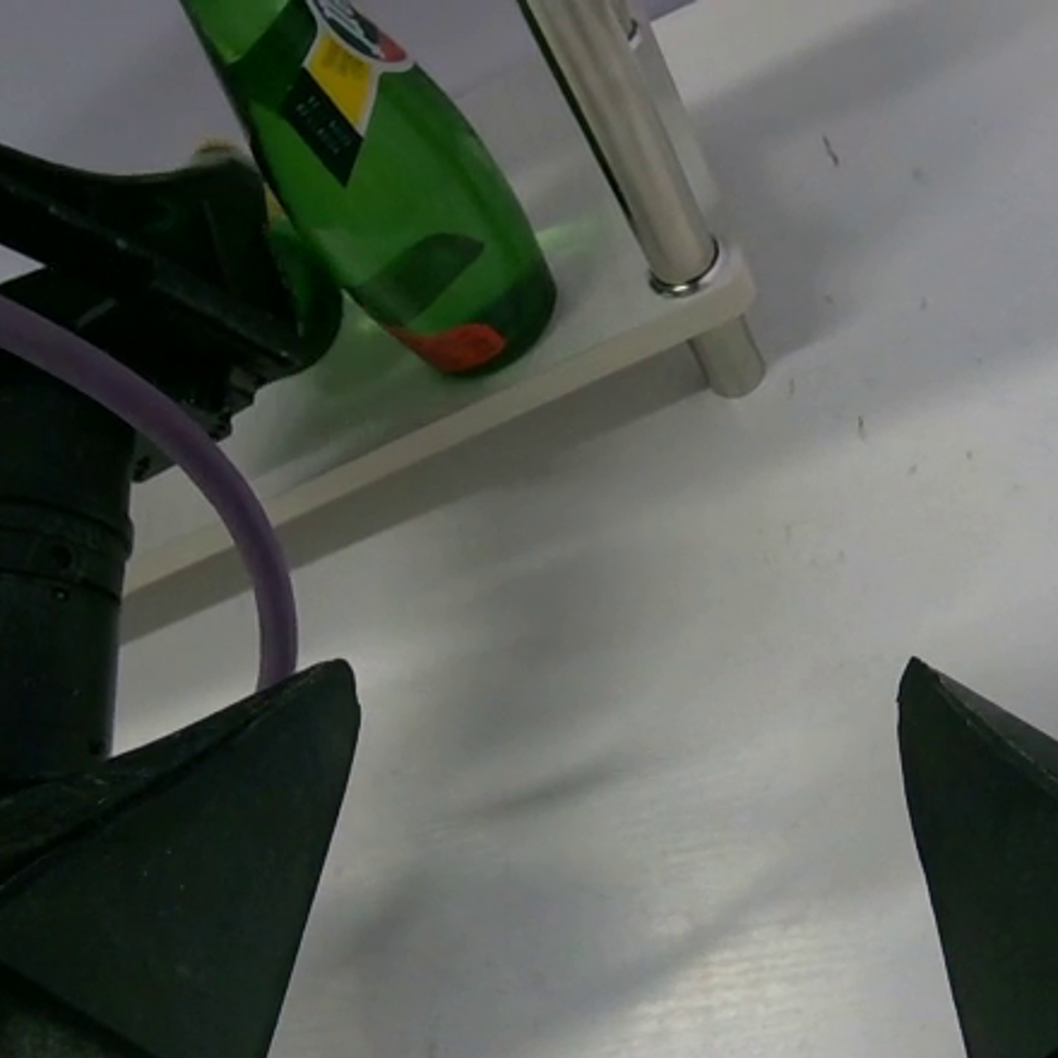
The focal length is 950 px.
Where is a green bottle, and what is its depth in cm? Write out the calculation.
Location: (378, 169)
Edges: (291, 220), (452, 106)
Size in the image = √((452 - 291)² + (220 - 106)²) = 197 px
Physical size ≈ 6.4 cm
Distance = focal length · physical size / size in the image = 950 · 6.4 / 197 = 30.9 cm
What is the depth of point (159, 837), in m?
0.092
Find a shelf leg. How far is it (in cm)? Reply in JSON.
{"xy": [585, 37], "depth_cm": 25.6}
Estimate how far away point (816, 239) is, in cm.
41.7
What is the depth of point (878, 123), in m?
0.437
